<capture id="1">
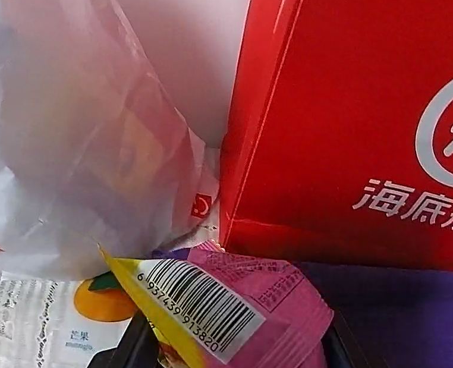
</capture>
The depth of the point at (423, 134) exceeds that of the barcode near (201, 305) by 57 mm.
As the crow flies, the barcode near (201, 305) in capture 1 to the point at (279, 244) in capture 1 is 137 mm.
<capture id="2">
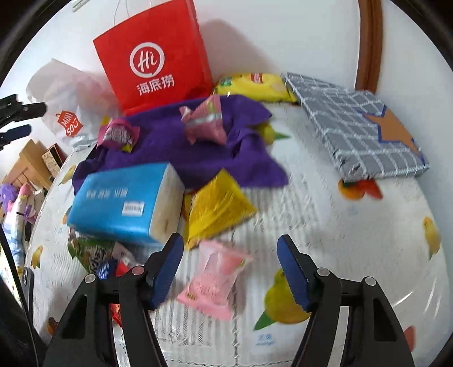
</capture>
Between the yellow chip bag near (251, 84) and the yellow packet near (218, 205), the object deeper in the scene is the yellow chip bag.
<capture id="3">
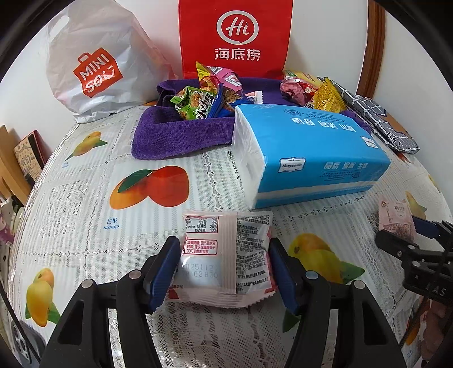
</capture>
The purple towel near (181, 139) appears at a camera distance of 166 mm.
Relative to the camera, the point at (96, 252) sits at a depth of 110 mm.
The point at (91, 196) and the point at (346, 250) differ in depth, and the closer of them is the point at (346, 250).
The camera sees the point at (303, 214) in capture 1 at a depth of 202 mm.
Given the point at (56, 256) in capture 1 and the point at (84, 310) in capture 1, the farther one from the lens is the point at (84, 310) in capture 1.
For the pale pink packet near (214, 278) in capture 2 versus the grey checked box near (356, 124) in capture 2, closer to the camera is the pale pink packet.
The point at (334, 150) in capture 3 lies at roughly 107 mm from the camera.
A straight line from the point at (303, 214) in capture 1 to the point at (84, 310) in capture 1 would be 146 mm long.
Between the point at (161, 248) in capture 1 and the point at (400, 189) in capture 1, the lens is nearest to the point at (400, 189) in capture 1.
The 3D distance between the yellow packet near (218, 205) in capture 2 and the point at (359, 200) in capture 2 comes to 179 mm.
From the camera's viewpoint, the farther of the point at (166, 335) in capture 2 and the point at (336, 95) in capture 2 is the point at (336, 95) in capture 2.
